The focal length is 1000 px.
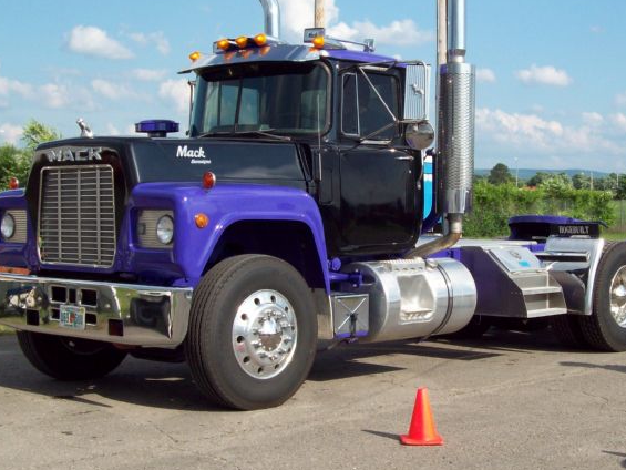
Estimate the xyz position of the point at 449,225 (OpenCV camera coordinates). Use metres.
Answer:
(1.27, -0.09, 9.27)

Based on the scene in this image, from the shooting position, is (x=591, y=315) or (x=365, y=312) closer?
(x=365, y=312)

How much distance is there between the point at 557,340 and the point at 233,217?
5.36 m

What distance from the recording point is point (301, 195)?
7859 mm

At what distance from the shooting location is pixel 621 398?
787cm

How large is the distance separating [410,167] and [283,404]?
2664 mm

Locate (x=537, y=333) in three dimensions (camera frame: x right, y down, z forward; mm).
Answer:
(2773, 1209, 12306)

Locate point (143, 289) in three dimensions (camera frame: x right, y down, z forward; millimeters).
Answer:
(-1171, 378, 6971)

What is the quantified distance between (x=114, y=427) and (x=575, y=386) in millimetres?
3865

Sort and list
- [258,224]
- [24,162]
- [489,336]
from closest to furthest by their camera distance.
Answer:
1. [258,224]
2. [489,336]
3. [24,162]

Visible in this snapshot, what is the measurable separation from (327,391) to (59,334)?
2202 millimetres

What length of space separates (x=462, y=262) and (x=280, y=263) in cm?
283

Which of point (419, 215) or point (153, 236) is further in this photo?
point (419, 215)

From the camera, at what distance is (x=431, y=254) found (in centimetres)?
938

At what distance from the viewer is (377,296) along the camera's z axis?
325 inches

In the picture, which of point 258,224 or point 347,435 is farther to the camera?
point 258,224

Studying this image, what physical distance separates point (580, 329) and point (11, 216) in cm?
575

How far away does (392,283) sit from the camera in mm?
8372

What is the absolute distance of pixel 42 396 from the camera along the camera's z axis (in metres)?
7.99

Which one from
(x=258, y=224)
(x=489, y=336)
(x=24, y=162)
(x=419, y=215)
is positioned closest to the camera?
(x=258, y=224)

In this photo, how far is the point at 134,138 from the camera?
7423 mm

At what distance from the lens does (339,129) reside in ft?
28.0

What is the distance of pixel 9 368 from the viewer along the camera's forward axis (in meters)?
9.23
